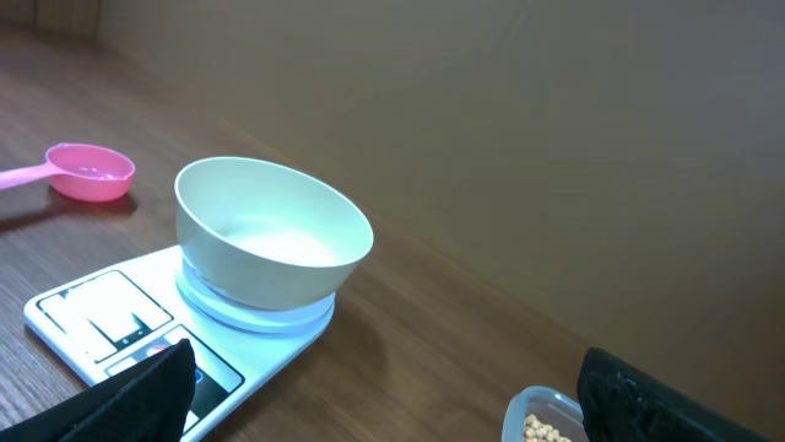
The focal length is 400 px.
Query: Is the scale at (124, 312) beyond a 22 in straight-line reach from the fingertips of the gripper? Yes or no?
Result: no
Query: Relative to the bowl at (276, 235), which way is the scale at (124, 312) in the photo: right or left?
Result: left
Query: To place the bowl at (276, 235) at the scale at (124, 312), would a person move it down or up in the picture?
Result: down
